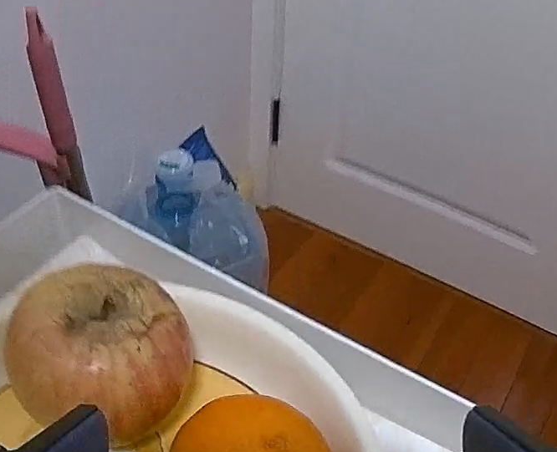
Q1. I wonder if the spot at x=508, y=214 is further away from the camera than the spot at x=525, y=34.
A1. yes

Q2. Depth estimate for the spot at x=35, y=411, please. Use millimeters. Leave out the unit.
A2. 203

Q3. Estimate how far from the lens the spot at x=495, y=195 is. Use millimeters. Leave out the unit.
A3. 1171

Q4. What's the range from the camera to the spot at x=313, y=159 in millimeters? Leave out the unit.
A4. 1393

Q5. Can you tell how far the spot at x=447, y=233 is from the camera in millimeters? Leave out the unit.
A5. 1291

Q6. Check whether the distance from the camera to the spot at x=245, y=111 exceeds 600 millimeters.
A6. yes

